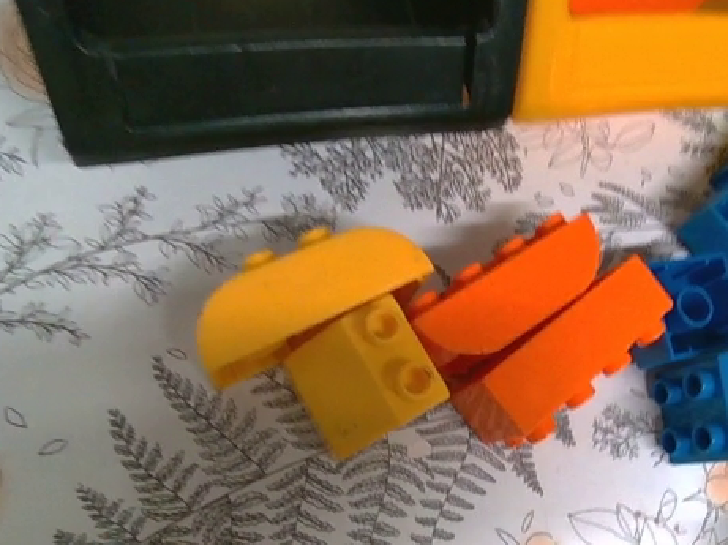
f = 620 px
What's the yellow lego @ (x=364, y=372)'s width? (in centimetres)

3.5

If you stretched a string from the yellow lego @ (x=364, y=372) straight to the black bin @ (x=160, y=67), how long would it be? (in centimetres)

8.7

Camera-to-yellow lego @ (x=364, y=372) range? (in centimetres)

15.6

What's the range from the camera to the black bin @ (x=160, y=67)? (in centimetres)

14.4

